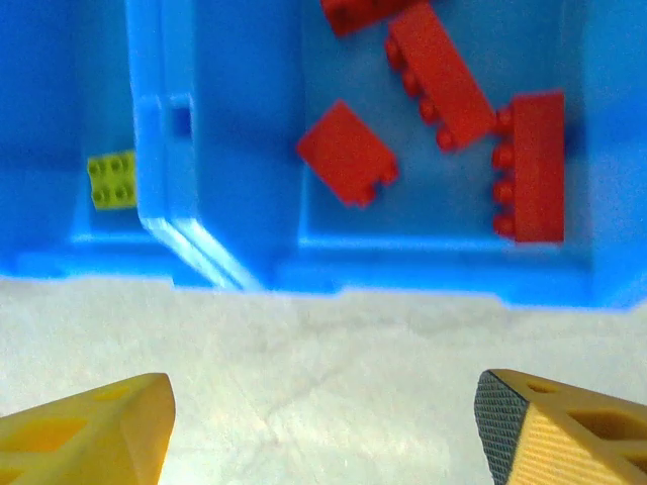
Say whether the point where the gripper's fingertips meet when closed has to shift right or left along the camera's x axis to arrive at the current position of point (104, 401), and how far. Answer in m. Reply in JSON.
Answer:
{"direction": "left", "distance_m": 0.042}

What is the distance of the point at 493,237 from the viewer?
0.20 meters

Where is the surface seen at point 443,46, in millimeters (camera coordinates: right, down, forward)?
(58, -91, 183)

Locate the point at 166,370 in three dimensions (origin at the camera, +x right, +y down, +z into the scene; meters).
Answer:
(-0.103, 0.085, 0.267)

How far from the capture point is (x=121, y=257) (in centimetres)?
20.0

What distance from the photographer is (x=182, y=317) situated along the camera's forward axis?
10.19 inches

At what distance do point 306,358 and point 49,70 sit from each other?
23.2 centimetres

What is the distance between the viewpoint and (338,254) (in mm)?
198

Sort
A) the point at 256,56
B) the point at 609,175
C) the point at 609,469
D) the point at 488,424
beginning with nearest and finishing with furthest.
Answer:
the point at 609,469, the point at 488,424, the point at 609,175, the point at 256,56

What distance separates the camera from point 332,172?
192mm

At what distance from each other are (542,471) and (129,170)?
23.5 centimetres

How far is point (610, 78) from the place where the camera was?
0.484 feet

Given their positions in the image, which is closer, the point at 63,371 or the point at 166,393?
the point at 166,393

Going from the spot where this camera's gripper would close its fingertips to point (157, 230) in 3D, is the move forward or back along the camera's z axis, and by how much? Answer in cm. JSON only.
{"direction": "forward", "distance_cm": 3.7}

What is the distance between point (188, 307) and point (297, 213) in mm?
101

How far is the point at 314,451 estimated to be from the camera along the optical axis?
0.24m

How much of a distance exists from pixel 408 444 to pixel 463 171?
15.8 centimetres

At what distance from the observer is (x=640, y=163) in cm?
12.3

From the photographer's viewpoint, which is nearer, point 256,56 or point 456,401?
point 256,56

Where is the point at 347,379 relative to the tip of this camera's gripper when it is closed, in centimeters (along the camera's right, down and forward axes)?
(1.5, 4.5, 14.2)

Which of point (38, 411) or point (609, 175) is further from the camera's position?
point (609, 175)

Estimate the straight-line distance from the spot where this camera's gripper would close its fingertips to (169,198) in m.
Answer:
0.08

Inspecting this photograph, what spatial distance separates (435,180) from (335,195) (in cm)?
5.4

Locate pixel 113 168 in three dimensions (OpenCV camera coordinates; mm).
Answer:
(-120, -44, 232)

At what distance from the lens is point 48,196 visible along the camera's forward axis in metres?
0.24

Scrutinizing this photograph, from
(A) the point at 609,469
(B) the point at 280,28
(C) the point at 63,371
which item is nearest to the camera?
(A) the point at 609,469

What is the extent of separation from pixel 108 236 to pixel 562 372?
27.4 cm
